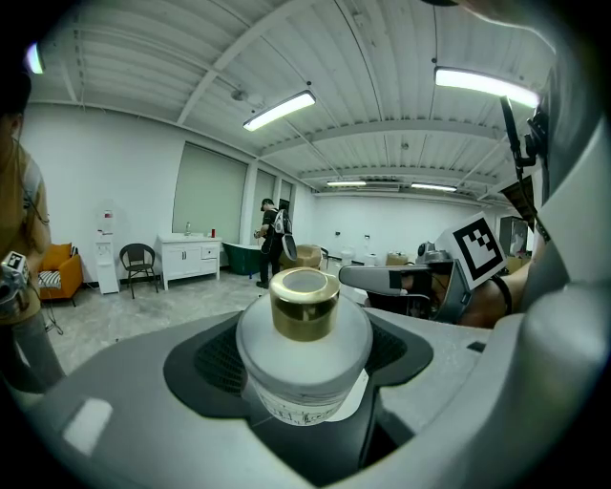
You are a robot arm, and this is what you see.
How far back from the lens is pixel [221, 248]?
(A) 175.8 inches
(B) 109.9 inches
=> B
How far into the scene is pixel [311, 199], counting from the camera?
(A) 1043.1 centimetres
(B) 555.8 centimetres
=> B
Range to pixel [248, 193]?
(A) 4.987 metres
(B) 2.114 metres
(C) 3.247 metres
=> C
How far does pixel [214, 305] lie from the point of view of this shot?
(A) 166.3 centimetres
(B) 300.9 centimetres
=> A
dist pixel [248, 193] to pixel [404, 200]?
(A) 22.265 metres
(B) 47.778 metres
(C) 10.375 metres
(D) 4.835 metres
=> D
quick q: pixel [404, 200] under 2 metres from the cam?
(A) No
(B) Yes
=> A
